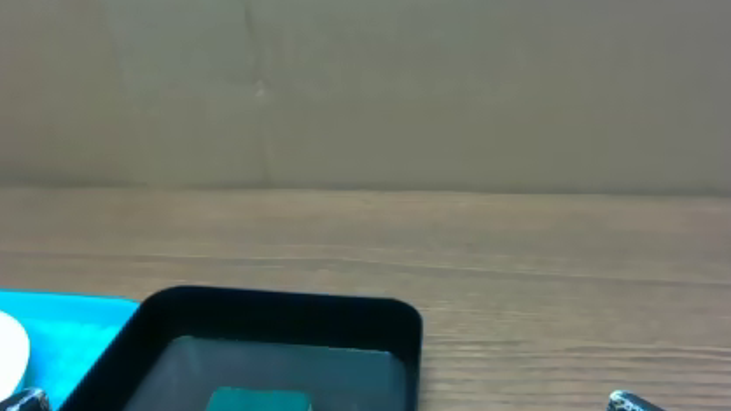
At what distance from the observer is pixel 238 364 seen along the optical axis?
1.221 feet

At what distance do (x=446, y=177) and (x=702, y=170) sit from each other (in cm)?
25.0

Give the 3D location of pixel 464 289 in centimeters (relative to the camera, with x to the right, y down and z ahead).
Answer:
(7.7, 6.7, 45.6)

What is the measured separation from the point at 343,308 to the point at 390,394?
6.3 cm

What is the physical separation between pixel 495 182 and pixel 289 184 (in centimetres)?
22.8

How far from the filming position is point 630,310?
1.399 ft

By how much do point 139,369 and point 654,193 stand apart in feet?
1.713

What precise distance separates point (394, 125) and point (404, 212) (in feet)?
0.306

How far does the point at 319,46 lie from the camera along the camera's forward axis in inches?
22.51

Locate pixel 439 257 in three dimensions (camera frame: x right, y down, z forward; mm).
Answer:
(64, 46, 500)

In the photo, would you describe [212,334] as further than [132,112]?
No

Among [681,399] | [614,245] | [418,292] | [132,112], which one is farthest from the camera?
[132,112]

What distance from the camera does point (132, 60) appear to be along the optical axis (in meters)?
0.597

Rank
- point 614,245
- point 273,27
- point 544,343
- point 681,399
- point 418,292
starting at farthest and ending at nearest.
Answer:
point 273,27 → point 614,245 → point 418,292 → point 544,343 → point 681,399

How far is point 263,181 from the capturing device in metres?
0.648

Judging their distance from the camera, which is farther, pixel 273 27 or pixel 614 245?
pixel 273 27

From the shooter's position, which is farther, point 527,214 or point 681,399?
point 527,214

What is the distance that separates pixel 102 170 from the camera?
26.29 inches

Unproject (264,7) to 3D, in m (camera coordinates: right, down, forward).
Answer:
(-0.100, -0.196, 0.558)

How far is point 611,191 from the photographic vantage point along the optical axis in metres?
0.609

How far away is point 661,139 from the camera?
578 millimetres

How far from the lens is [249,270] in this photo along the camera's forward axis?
487 millimetres

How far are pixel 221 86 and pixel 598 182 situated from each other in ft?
1.343
